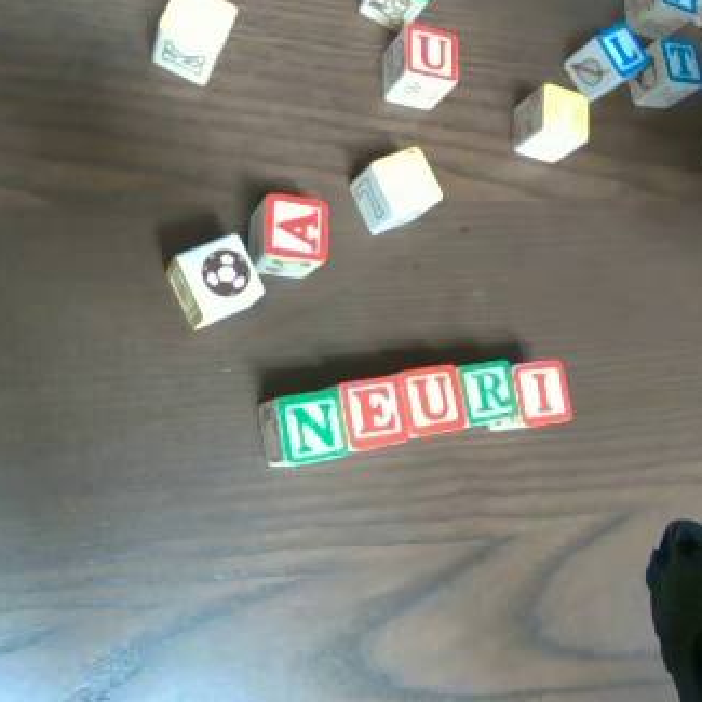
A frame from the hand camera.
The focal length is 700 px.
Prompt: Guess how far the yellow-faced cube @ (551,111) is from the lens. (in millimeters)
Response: 385 millimeters

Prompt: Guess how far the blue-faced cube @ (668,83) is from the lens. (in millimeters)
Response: 427 millimeters

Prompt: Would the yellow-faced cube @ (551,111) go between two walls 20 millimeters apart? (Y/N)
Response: N

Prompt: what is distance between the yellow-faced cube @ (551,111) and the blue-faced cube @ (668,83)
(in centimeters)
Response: 10.0 centimeters

